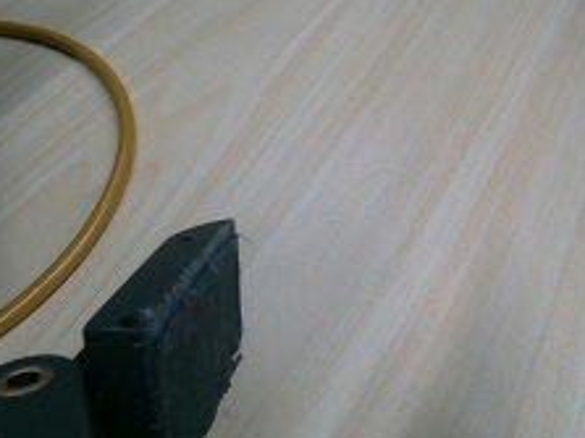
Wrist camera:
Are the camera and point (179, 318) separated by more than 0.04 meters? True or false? True
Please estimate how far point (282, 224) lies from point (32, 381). 0.111 meters
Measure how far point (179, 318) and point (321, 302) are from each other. 0.088 meters
